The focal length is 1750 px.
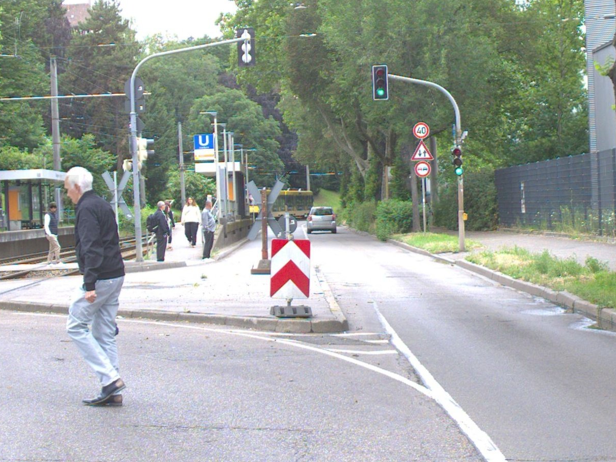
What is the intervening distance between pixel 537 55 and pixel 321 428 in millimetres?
69298

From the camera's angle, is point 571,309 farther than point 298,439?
Yes

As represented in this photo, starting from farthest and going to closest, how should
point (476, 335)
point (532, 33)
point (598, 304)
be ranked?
point (532, 33), point (598, 304), point (476, 335)

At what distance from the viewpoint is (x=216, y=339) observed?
65.1 ft

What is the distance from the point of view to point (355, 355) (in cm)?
1797

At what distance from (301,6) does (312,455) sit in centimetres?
6627

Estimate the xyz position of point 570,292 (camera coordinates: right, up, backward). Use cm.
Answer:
(421, -98, -2816)

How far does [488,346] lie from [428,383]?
14.4 feet

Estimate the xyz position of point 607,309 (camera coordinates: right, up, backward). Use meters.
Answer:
(4.25, -1.11, -24.91)

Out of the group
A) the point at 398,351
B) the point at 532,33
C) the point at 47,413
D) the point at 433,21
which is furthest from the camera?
the point at 532,33

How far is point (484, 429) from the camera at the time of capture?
1224 cm

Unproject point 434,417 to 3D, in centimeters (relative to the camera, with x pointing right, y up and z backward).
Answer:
(93, -135, -1284)

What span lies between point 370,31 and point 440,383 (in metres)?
52.9

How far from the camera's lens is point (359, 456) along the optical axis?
10.7 metres

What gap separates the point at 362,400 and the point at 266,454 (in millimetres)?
3068

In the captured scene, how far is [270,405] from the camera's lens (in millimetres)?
13439

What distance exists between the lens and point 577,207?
57.4m

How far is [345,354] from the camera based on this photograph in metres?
18.3

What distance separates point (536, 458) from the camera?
1080 cm

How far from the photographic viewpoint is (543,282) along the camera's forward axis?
32464 mm

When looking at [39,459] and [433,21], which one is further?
[433,21]

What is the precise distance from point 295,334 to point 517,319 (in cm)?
421

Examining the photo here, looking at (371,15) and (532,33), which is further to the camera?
(532,33)
